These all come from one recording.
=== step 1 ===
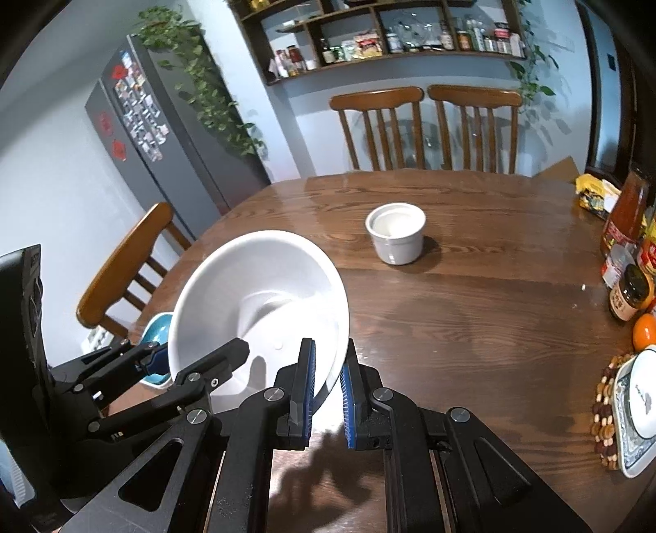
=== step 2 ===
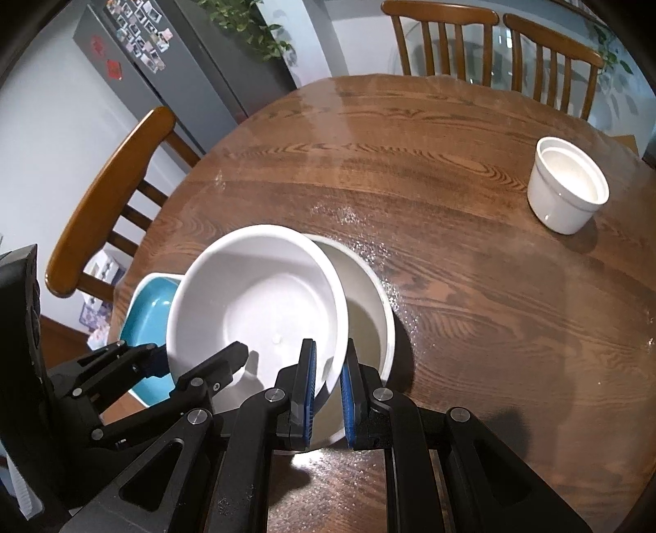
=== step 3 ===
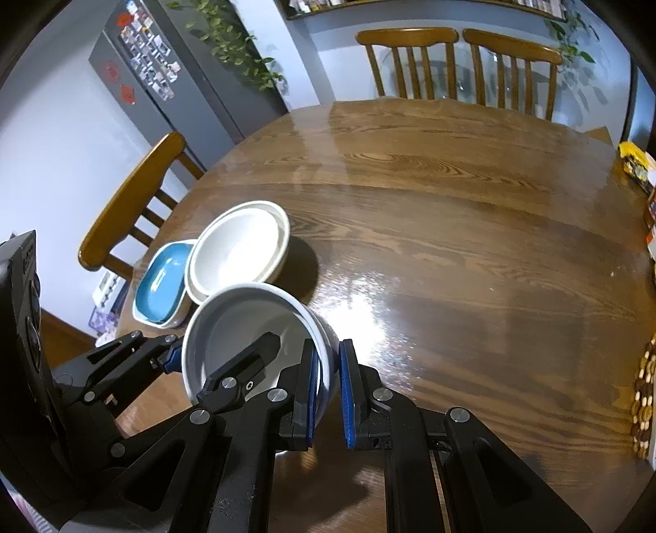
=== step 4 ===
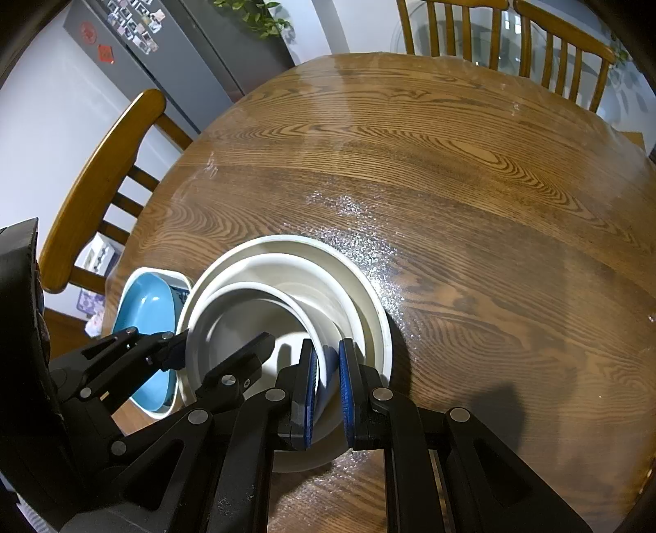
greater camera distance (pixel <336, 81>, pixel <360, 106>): pixel <336, 81>
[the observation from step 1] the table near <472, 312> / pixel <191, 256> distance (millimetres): 614
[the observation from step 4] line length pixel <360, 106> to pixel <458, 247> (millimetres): 217
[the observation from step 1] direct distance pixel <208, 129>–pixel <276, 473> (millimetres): 1397
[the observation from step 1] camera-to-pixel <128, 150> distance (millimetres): 1024
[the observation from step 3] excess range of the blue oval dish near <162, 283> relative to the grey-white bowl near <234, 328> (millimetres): 214
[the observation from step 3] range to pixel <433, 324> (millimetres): 210
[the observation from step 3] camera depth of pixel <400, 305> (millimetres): 230
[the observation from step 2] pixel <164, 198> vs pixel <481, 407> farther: pixel <164, 198>
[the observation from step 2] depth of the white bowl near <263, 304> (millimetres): 163
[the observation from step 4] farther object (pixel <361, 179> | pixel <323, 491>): pixel <361, 179>
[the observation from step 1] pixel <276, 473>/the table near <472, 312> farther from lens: table near <472, 312>
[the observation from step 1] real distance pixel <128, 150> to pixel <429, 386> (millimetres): 1765
